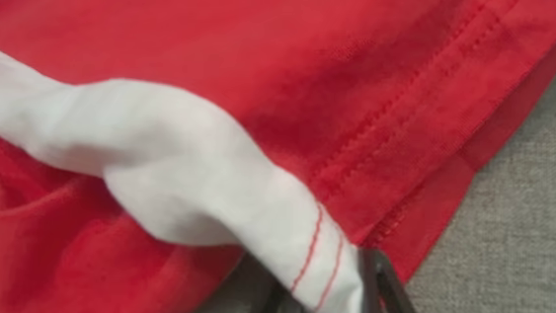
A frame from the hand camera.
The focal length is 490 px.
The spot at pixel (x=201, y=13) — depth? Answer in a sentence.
In this image, the depth of the spot at pixel (x=201, y=13) is roughly 15.3 cm.

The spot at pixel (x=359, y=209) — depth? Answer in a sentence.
In this image, the depth of the spot at pixel (x=359, y=209) is roughly 10.5 cm.

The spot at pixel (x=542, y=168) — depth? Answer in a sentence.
In this image, the depth of the spot at pixel (x=542, y=168) is roughly 11.3 cm.

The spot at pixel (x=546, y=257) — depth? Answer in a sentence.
In this image, the depth of the spot at pixel (x=546, y=257) is roughly 9.7 cm.

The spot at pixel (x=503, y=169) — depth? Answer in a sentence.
In this image, the depth of the spot at pixel (x=503, y=169) is roughly 11.7 cm.

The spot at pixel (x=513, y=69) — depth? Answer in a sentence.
In this image, the depth of the spot at pixel (x=513, y=69) is roughly 11.5 cm.

